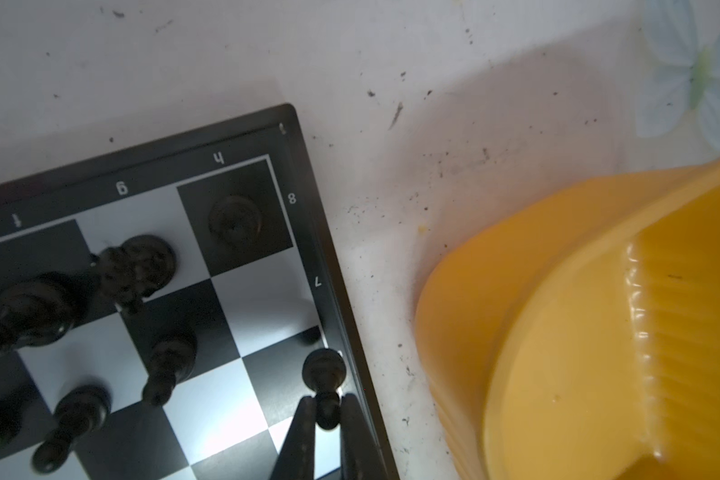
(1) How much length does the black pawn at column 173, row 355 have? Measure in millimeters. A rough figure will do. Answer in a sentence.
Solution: Judging from the image, the black pawn at column 173, row 355 is about 23mm long.
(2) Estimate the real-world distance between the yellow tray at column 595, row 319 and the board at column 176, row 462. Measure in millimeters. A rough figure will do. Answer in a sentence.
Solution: The direct distance between the yellow tray at column 595, row 319 and the board at column 176, row 462 works out to 223mm.
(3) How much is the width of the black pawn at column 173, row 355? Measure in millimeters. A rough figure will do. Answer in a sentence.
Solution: The width across the black pawn at column 173, row 355 works out to 14mm.
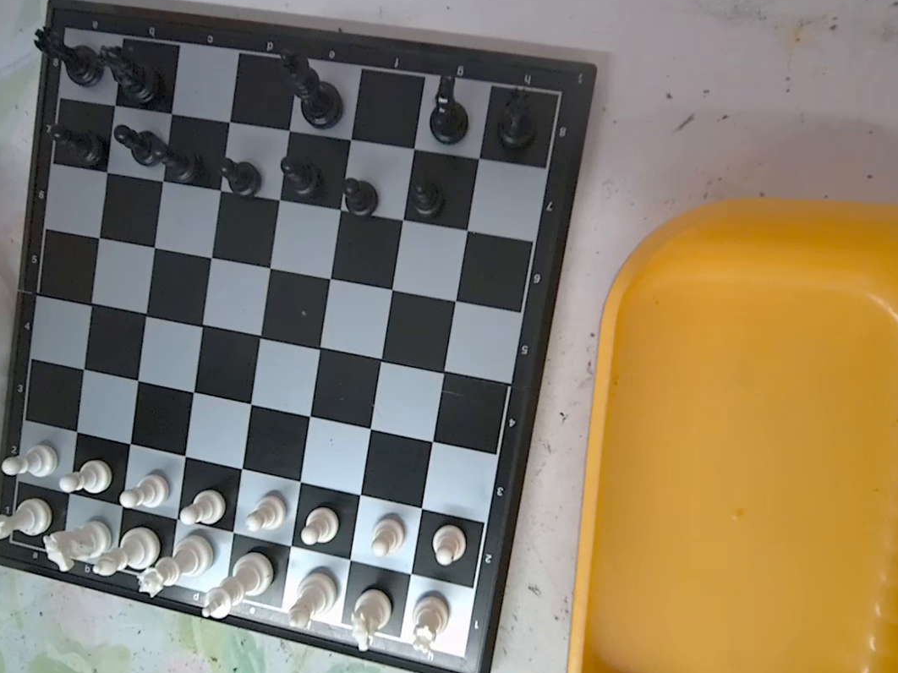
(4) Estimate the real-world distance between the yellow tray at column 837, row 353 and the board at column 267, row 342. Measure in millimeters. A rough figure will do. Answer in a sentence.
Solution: The direct distance between the yellow tray at column 837, row 353 and the board at column 267, row 342 works out to 273mm.
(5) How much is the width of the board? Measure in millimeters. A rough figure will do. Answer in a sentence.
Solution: The width across the board works out to 279mm.
